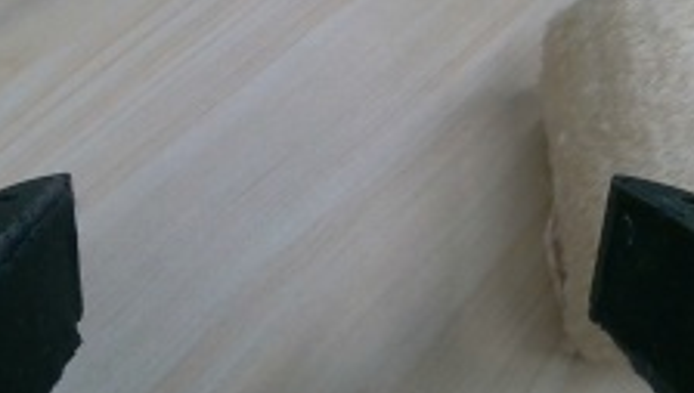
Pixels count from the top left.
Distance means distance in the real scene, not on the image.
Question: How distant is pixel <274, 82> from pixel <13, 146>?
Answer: ~7.2 cm

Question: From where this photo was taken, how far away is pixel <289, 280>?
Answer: ~16.2 cm

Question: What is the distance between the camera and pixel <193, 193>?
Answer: ~16.9 cm

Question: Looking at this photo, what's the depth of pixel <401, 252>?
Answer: ~16.9 cm

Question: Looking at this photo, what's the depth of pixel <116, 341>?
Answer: ~14.9 cm

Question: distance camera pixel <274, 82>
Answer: ~18.9 cm

